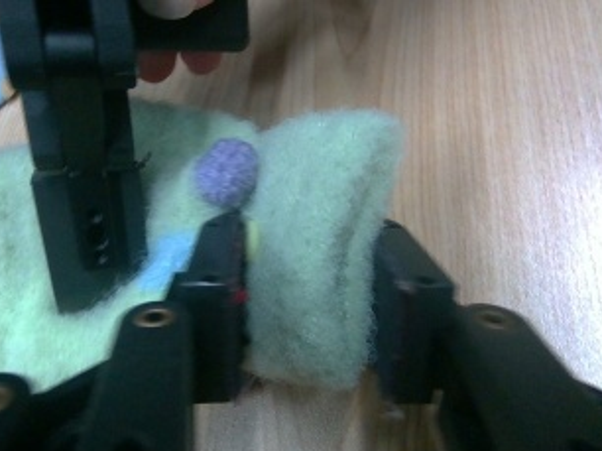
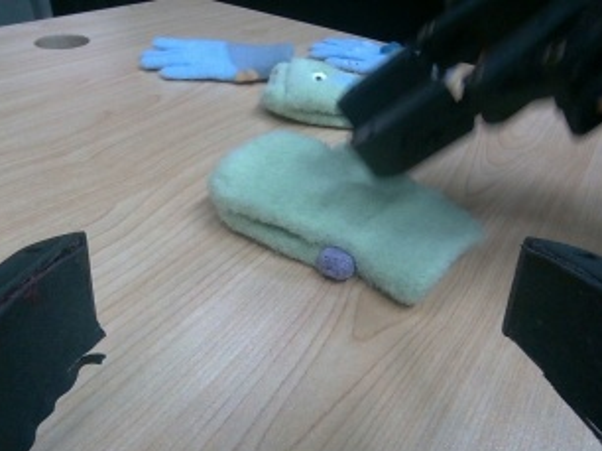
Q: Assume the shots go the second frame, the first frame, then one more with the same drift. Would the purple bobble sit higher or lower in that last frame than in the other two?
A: higher
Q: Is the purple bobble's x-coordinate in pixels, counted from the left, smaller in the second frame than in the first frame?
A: no
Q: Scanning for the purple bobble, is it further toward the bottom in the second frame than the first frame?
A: yes
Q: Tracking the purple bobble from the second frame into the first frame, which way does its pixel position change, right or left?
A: left
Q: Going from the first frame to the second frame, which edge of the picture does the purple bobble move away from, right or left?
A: left
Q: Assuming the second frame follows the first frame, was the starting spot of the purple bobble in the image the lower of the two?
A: no
